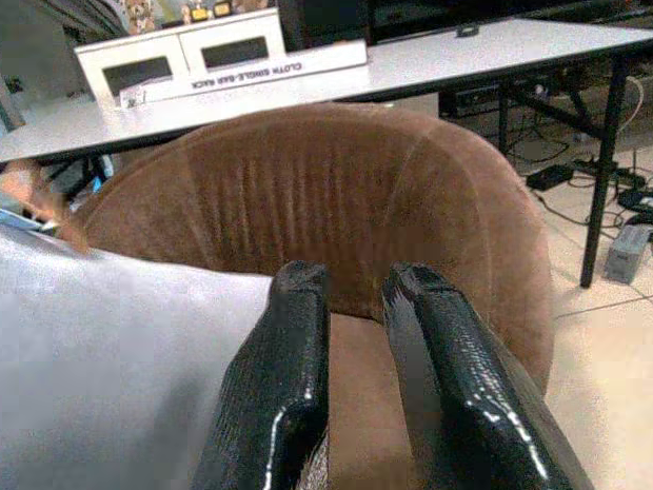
Of point (291, 118) and point (410, 177), which sits deeper in the scene? Reply in plain English. I'd go with point (291, 118).
Is the distance from the camera to point (133, 12) smaller than the distance from the camera to point (172, 168)? Return a boolean. false
I'd like the distance from the camera to point (101, 196). Roughly is fine. Reply in plain English. Close to 790 millimetres.
For this image, determine the depth of point (644, 249). Roughly is fine. Reply in plain English. That's 1237 millimetres.
